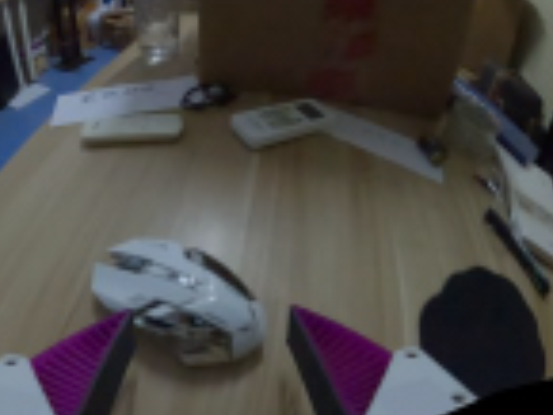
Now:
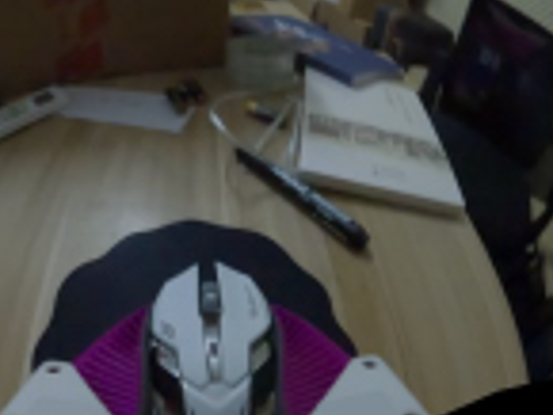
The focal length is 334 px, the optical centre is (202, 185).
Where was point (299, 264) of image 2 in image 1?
[525, 302]
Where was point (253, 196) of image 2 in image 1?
[499, 251]
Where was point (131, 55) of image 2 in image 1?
[378, 90]
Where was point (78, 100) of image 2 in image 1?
[336, 122]
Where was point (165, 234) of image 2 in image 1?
[471, 276]
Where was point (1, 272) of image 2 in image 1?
[359, 304]
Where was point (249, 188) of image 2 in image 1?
[497, 244]
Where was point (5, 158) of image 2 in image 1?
[292, 170]
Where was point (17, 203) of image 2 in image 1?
[341, 229]
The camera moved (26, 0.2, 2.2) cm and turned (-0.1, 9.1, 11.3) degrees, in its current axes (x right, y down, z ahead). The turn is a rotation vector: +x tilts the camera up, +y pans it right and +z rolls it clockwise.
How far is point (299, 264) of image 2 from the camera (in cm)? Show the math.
Match in image 1: (525, 302)
Lens distortion: too large to triangulate
Depth by eye ≈ 23.0 cm
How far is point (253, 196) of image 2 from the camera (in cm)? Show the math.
Match in image 1: (499, 251)
Lens distortion: too large to triangulate
Depth by eye ≈ 28.3 cm
